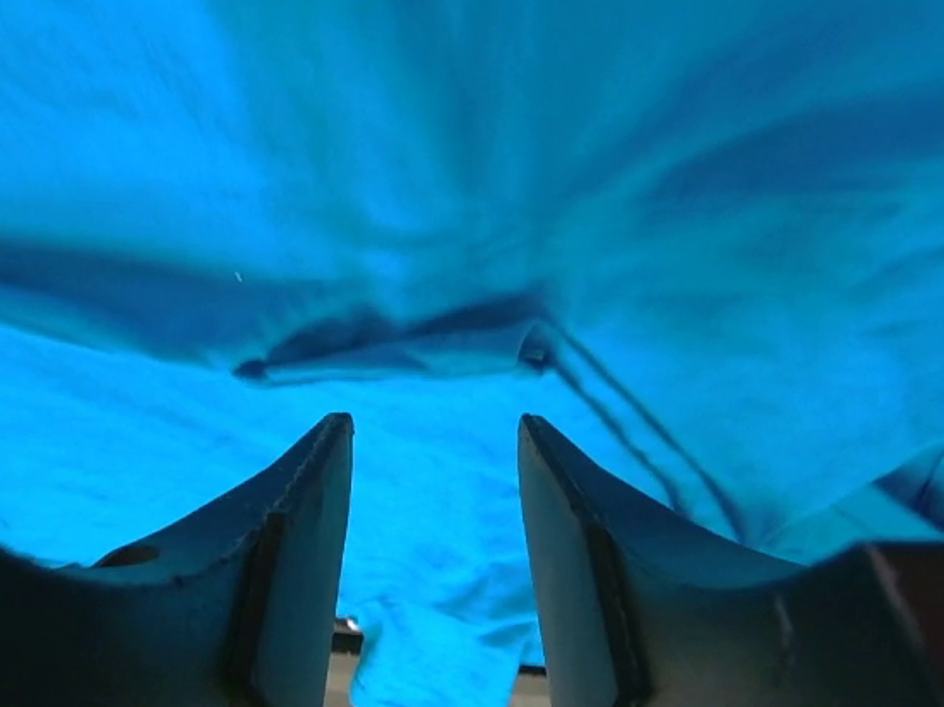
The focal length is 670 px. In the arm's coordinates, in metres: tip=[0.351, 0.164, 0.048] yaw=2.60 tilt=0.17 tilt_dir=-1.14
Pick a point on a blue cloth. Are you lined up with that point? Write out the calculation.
Blue cloth: pixel (230, 184)
Where the gripper would land: (445, 361)
Error right in the image ≈ -0.048 m
Error up in the image ≈ 0.041 m
Image right, in the arm's axes = (cos(yaw), sin(yaw)) = (cos(2.60), sin(2.60)) = (-0.857, 0.516)
Image up, in the arm's axes = (-sin(yaw), cos(yaw)) = (-0.516, -0.857)
Move = error right × image right + error up × image up = -0.048 × (-0.857, 0.516) + 0.041 × (-0.516, -0.857) = (0.020, -0.060) m
New position = tip + move = (0.351, 0.164) + (0.020, -0.060) = (0.371, 0.104) m
Distance to move = √(0.020² + (-0.060)²) = 0.063 m
Lined up (within 0.02 m)? 0.063 ≥ 0.02, so no
